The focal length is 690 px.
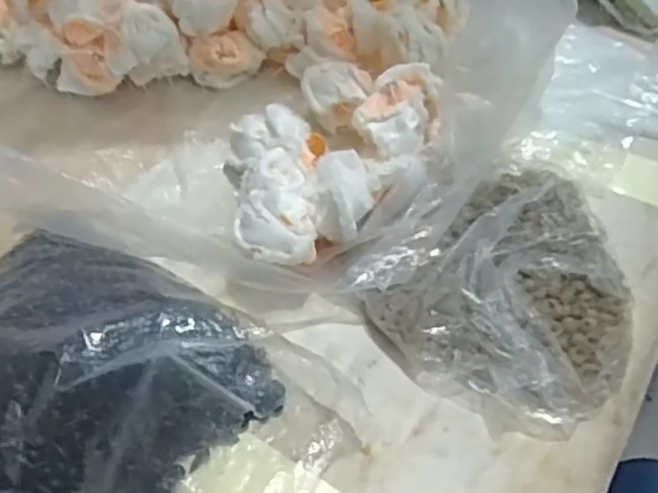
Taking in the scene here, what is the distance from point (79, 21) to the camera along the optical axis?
51.5 centimetres

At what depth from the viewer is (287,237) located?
0.402 m

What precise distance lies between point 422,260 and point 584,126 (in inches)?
7.20

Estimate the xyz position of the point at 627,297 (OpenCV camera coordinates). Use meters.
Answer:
(0.172, 0.030, 0.404)

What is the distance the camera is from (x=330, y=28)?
1.709ft

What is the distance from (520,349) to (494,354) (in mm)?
14

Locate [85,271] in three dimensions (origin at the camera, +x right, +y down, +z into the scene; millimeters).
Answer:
(-139, 14, 387)

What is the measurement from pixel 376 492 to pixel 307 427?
1.96 inches

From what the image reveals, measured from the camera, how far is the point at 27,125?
0.524 metres

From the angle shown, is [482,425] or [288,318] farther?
[288,318]

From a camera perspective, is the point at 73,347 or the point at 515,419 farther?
the point at 515,419

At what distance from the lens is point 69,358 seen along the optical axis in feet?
1.071

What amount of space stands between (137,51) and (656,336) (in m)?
0.396

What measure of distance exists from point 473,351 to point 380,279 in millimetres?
69

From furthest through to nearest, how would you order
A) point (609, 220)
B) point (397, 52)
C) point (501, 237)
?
1. point (397, 52)
2. point (609, 220)
3. point (501, 237)

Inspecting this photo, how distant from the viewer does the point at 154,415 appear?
0.295 metres

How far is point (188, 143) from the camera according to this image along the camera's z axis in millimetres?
501

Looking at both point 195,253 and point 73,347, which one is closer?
point 73,347

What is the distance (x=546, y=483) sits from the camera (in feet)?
1.139

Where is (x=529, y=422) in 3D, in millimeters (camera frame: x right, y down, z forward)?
(105, 93, 367)

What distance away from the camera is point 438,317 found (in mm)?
390

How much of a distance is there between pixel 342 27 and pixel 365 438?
12.21 inches

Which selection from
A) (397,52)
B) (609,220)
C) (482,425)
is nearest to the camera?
(482,425)
